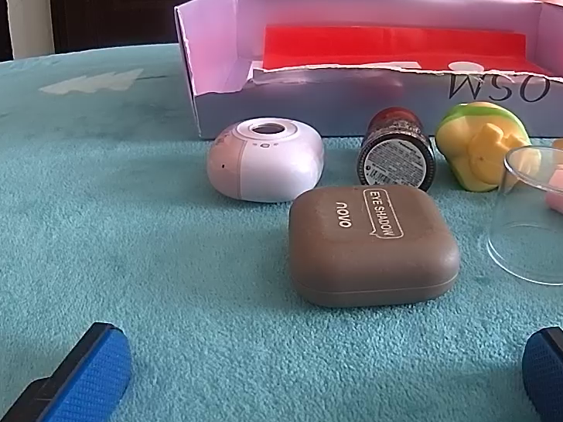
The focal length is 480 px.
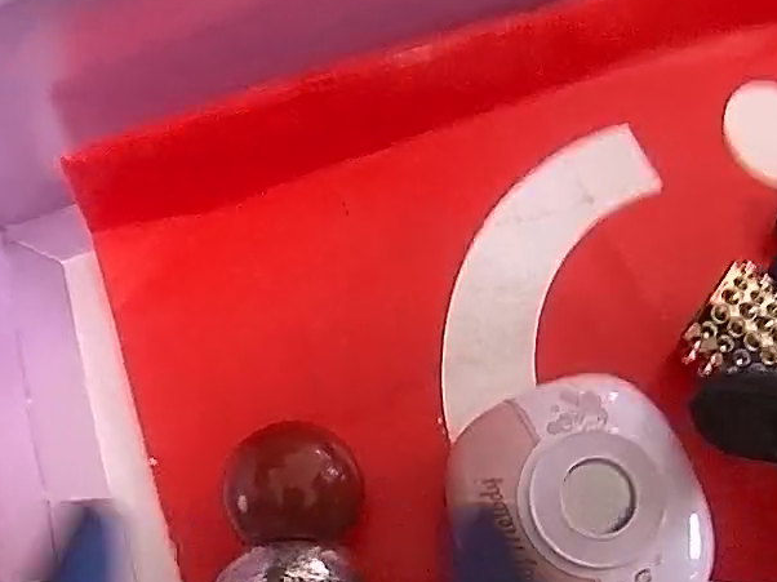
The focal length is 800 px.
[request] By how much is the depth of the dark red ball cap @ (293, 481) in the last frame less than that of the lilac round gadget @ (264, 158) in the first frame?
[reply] 3.7 centimeters
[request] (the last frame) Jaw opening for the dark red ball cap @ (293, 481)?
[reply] 2.5 centimeters
